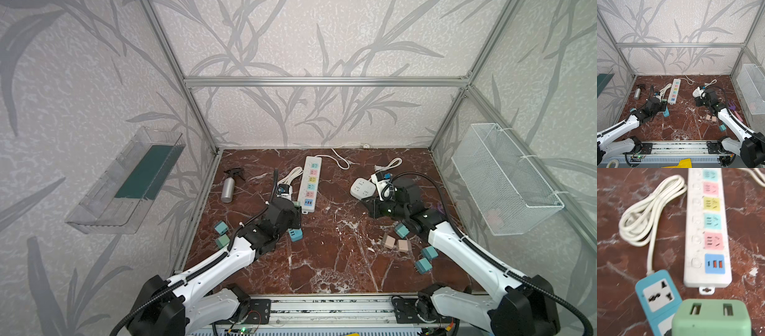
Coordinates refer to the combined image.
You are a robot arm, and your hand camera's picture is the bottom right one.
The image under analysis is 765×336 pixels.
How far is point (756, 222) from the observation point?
32.1 cm

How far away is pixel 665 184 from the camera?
1.082 feet

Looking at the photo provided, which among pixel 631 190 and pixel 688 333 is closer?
pixel 688 333

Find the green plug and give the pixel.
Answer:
(710, 322)

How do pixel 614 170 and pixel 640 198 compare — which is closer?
pixel 640 198

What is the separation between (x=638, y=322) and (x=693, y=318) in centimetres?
18.7

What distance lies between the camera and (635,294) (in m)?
0.253

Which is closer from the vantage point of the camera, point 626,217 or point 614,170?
point 626,217

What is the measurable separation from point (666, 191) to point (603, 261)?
16.4cm

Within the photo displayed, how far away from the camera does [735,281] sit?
10.25 inches

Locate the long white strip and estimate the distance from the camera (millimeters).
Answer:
(709,225), 277 millimeters

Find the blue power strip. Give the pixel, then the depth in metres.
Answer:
(659,298), 0.220 metres

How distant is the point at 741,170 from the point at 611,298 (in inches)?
16.79

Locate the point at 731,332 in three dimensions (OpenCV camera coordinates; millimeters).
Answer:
(24, 36, 67)

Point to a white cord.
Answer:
[650, 209]

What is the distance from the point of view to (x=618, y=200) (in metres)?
0.337

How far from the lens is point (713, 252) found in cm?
25.2

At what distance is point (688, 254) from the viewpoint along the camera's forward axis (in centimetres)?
25.0

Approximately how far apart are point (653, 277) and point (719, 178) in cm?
25.6

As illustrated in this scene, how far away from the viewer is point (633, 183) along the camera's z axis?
14.16 inches

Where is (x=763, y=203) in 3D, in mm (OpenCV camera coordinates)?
(216, -120, 349)
